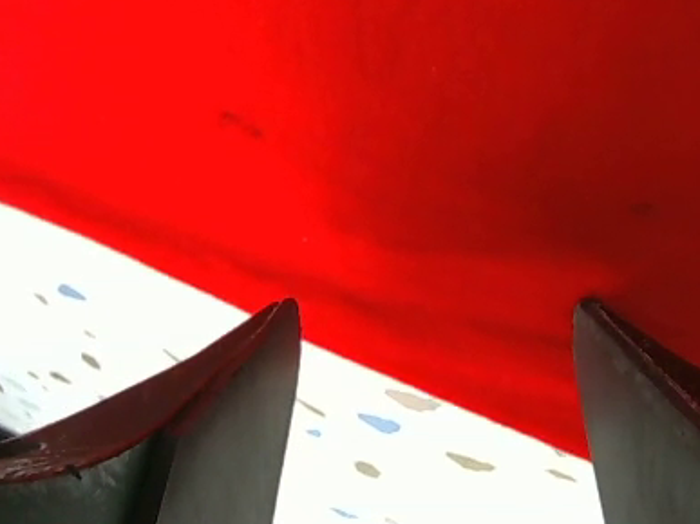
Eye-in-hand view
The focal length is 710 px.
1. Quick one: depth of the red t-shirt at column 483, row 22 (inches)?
Approximately 4.4 in
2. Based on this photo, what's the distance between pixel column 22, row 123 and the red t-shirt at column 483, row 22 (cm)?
Approximately 14.7 cm
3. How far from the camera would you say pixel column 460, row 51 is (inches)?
Approximately 4.6 in
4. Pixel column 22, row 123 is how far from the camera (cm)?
Approximately 20.7 cm
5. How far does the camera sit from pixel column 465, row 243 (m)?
Approximately 0.147 m
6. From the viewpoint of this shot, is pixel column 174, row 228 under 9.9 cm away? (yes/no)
No
